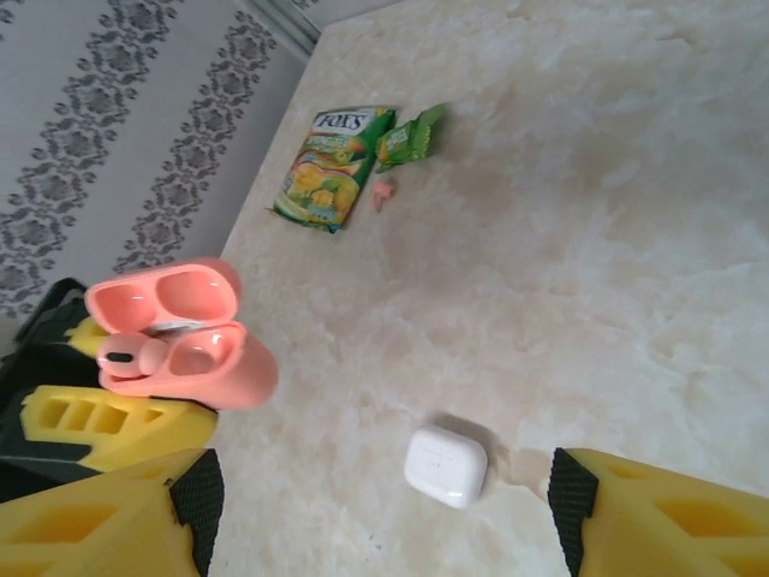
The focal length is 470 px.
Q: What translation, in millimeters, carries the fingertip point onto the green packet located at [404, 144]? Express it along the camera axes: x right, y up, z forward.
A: (18, 176, 354)
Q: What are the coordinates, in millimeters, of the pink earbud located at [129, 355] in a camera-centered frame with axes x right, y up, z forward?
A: (-82, -20, 150)
